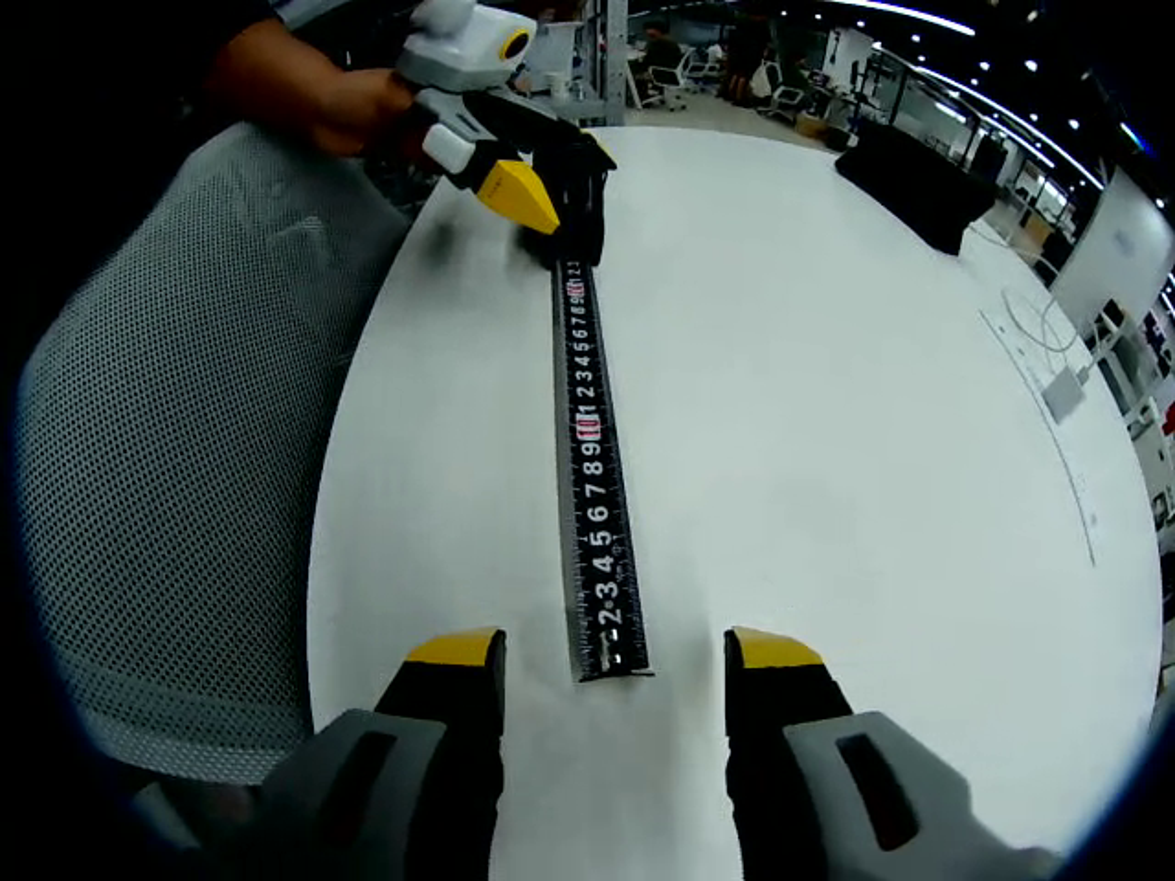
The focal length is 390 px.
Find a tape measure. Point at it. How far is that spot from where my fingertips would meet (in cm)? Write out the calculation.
Where the fingertips would meet: pixel (614, 628), depth ≈ 12.5 cm
Tape measure: pixel (606, 624), depth ≈ 12.6 cm
Ahead = object depth − fingertip depth = 12.6 − 12.5 = 0.1 cm
Right of the fingertips ≈ -0.3 cm
Down from the fingertips ≈ -0.1 cm
Straight-line distance = √(ahead² + right² + down²) = √(0.1² + (-0.3)² + (-0.1)²) = 0.3 cm
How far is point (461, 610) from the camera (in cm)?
14.2
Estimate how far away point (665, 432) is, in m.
0.18
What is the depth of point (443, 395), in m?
0.19
